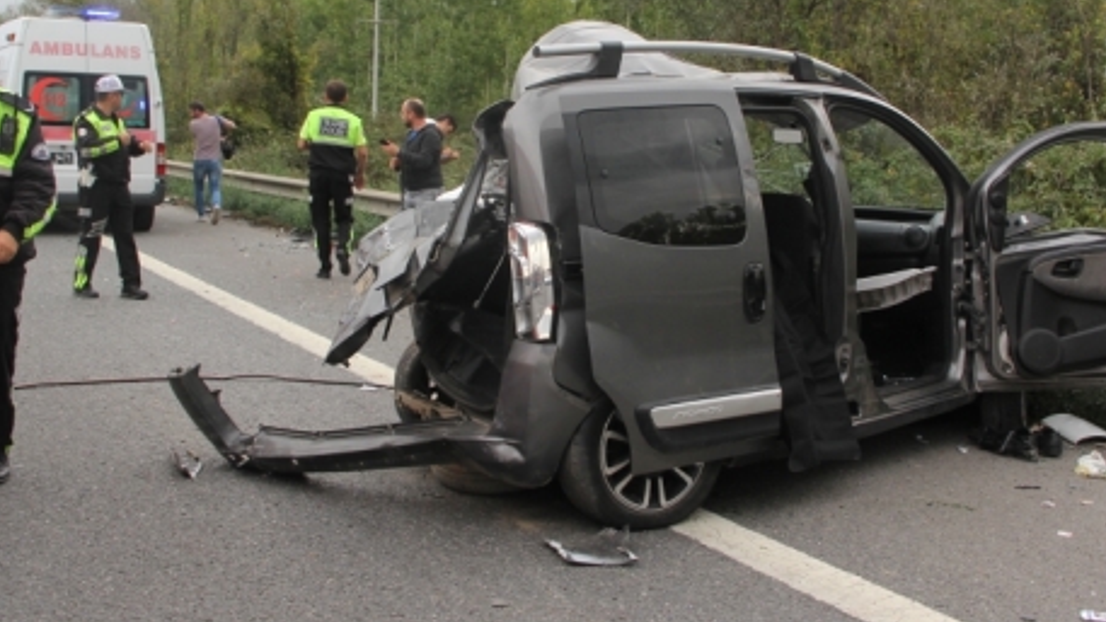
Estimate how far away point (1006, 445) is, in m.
5.289
